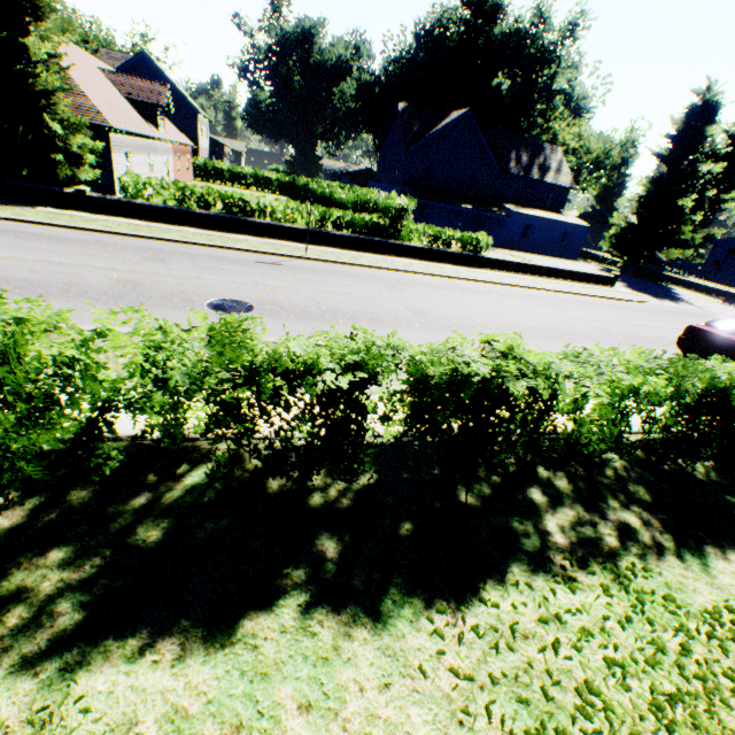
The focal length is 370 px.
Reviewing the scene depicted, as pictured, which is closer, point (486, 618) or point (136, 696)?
point (136, 696)

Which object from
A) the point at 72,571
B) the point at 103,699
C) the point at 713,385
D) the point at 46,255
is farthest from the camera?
the point at 46,255

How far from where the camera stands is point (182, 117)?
139 ft

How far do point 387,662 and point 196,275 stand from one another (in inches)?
430

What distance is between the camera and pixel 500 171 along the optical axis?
127 ft

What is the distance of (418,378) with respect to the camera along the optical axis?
3943 millimetres

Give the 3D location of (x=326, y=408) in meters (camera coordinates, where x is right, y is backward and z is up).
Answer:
(-0.44, -3.94, -0.44)

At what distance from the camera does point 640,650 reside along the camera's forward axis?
11.2 ft

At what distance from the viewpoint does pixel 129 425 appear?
15.4ft

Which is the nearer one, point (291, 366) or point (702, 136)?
point (291, 366)

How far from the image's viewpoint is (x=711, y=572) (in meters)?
4.40

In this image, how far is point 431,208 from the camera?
3928 centimetres

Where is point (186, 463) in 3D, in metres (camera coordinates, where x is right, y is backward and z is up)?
(-2.17, -4.41, -1.15)

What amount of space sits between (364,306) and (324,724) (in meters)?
9.77

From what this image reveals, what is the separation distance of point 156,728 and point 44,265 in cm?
1101

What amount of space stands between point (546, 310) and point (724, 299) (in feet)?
79.9

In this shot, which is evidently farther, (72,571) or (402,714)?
(72,571)

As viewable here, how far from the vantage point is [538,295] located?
1792 centimetres

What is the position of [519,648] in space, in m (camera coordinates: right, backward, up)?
(1.34, -3.23, -2.47)

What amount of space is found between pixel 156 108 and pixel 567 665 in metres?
36.0

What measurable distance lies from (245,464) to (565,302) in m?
17.6

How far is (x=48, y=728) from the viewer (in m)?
2.30

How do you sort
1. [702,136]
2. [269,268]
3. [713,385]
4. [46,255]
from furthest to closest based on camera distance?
1. [702,136]
2. [269,268]
3. [46,255]
4. [713,385]
